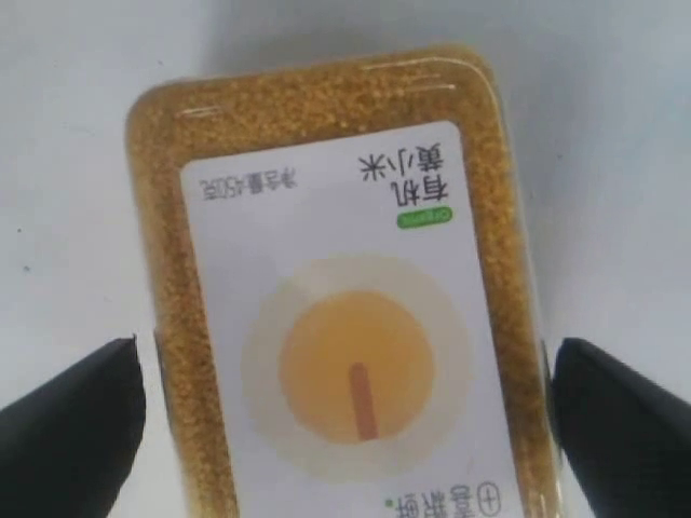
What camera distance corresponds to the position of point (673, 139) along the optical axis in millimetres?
162

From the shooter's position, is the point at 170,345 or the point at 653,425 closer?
the point at 653,425

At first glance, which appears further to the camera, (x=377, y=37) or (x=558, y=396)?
(x=377, y=37)

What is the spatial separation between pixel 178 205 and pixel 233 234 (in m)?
0.012

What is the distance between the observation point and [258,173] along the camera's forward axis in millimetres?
106

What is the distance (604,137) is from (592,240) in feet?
0.103

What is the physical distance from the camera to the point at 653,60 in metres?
0.163

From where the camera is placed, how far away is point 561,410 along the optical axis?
4.57 inches

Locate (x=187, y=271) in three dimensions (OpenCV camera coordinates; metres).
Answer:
(-0.031, 0.007, 0.106)

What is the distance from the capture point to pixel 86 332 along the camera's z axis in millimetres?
169

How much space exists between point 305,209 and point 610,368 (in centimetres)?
6.5

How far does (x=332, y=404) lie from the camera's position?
108mm

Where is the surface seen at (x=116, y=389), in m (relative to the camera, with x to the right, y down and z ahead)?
(-0.044, 0.030, 0.105)

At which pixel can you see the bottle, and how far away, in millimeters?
(346,259), 107 millimeters

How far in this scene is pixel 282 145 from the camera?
0.106 metres

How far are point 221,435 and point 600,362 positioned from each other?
2.97 inches

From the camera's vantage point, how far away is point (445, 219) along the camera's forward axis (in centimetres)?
10.8

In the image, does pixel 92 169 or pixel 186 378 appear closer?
pixel 186 378
